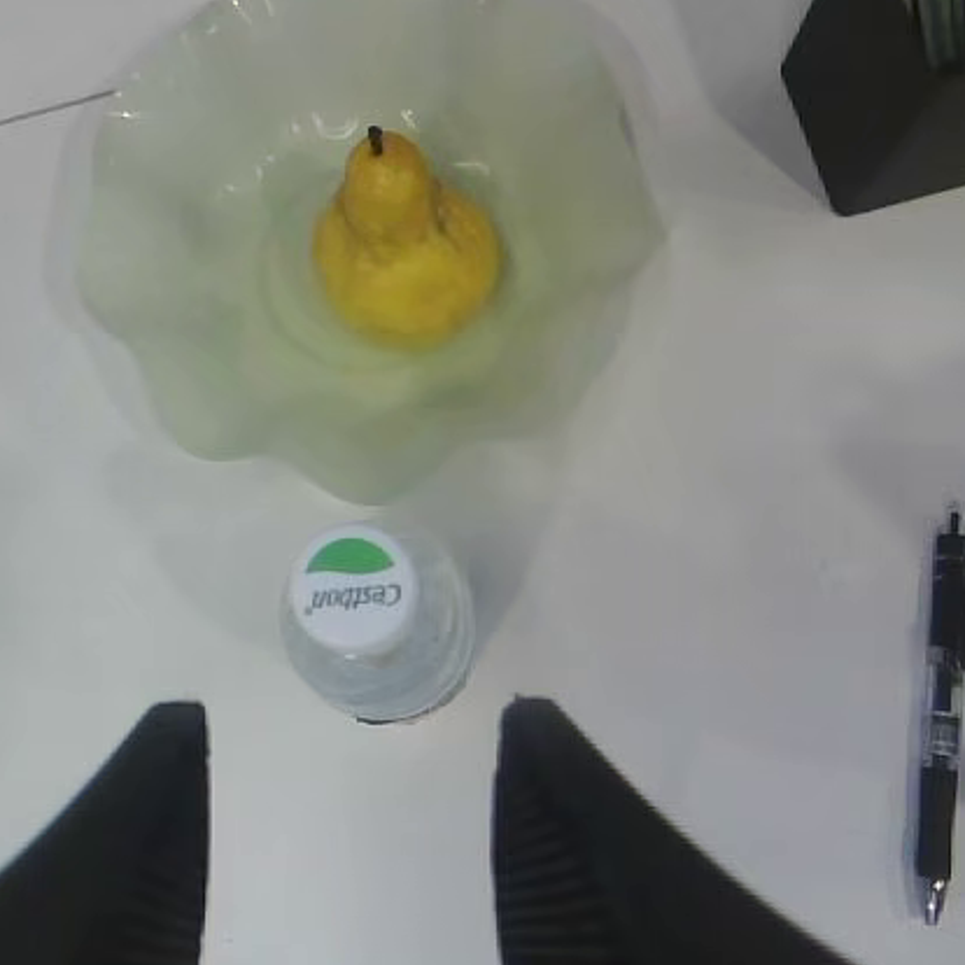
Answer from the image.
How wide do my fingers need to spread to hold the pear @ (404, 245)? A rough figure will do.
Roughly 7 centimeters

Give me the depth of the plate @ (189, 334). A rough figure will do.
Roughly 46 centimeters

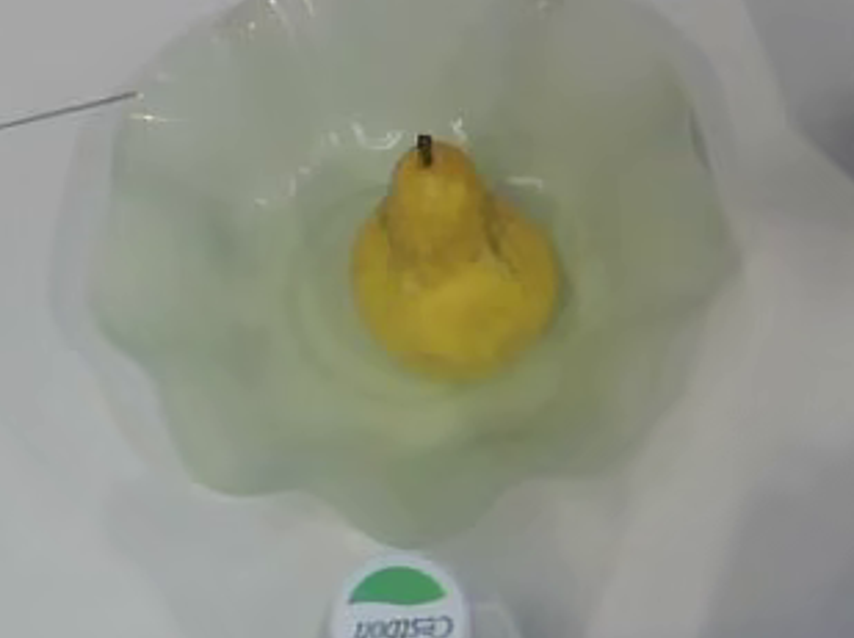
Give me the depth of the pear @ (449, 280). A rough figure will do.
Roughly 45 centimeters

